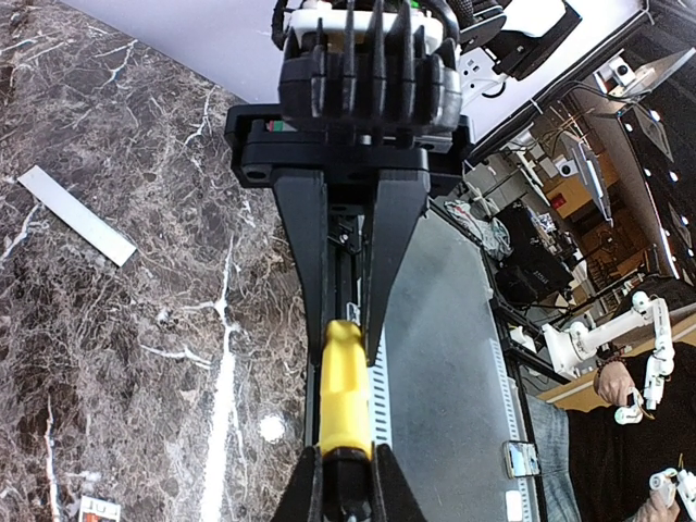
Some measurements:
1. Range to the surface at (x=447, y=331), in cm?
That's 64.6cm.
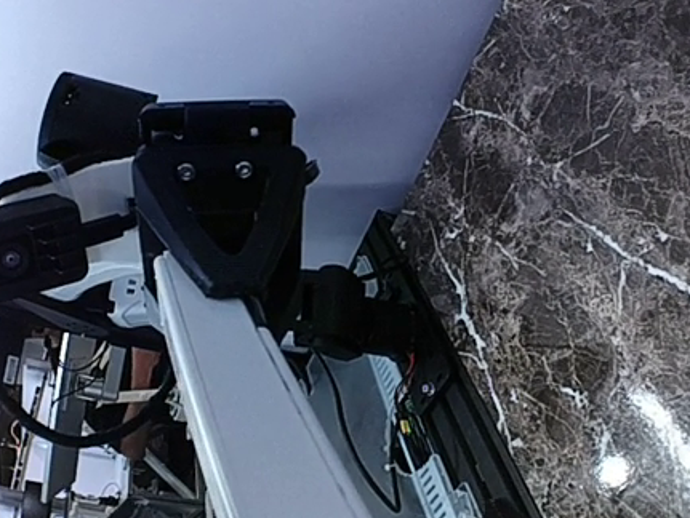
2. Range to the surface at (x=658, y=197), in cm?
That's 35.4cm.
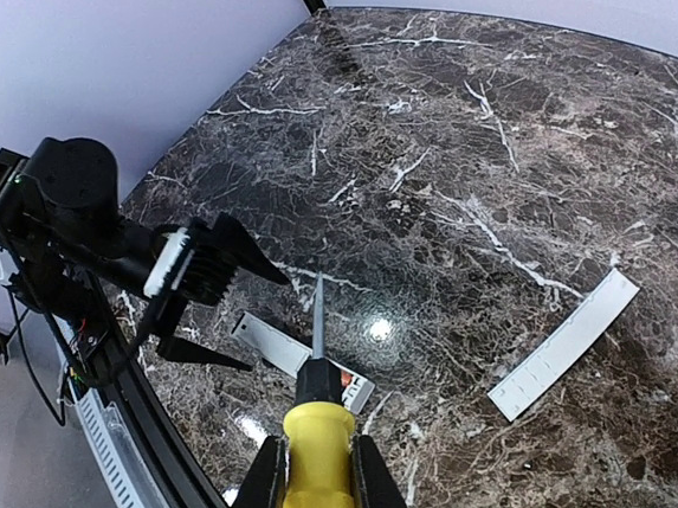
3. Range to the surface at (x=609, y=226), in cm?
That's 30.6cm.
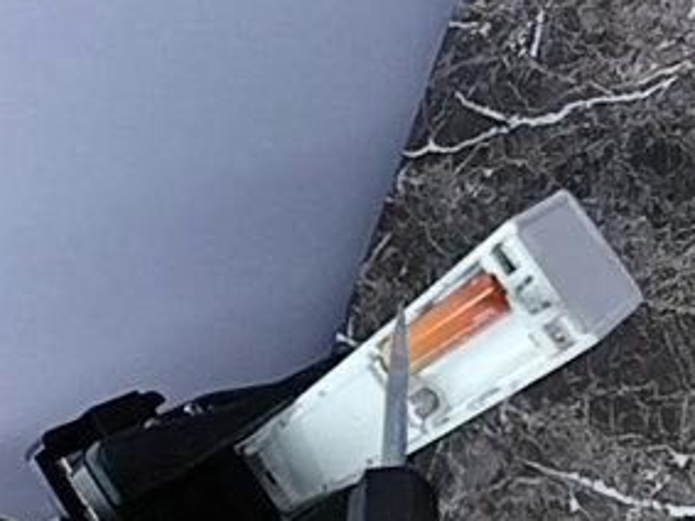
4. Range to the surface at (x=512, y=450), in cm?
That's 48.0cm.
